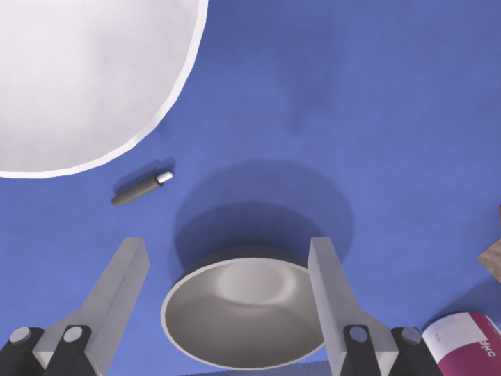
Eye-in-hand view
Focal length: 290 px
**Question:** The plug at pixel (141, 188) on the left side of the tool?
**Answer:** yes

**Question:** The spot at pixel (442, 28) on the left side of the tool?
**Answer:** no

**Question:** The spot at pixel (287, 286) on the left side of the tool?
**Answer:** no

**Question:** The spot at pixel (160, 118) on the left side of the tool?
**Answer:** yes

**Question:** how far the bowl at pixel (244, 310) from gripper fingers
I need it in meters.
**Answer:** 0.157

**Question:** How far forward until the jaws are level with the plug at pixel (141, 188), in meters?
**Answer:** 0.066

